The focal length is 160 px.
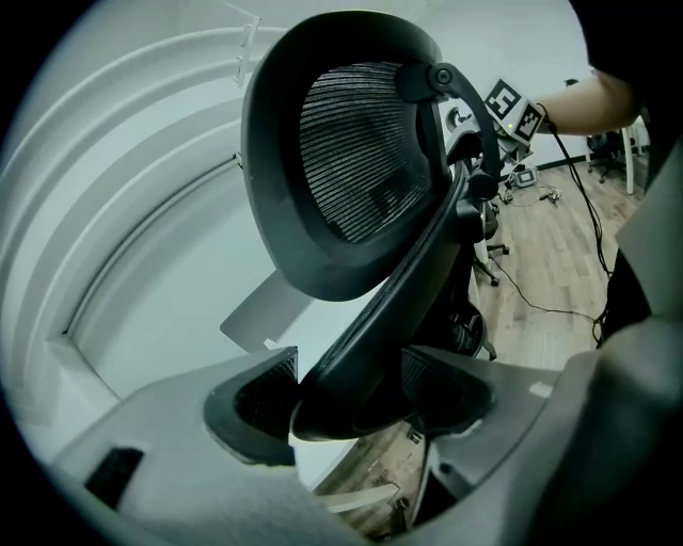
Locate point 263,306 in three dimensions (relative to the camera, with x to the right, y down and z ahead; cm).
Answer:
(-36.5, 15.8, 67.3)

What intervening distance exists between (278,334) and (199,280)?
22.26 inches

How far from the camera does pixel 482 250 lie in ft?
2.392

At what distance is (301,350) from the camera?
60.6 centimetres

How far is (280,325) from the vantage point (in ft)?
2.321

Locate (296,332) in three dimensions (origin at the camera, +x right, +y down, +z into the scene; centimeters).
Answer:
(-22.0, 27.8, 69.6)

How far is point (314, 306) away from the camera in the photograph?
30.29 inches

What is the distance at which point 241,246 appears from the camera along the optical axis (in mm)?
884

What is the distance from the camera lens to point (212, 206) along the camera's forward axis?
0.784 m

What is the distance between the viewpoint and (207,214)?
0.767 metres

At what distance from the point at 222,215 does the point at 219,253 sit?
0.234 meters

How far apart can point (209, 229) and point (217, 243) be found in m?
0.098

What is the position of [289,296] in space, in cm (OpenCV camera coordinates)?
(-26.0, 12.1, 74.3)

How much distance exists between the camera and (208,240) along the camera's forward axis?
77.1 centimetres

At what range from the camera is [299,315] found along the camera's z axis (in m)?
0.762

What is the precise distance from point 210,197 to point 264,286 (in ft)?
2.311
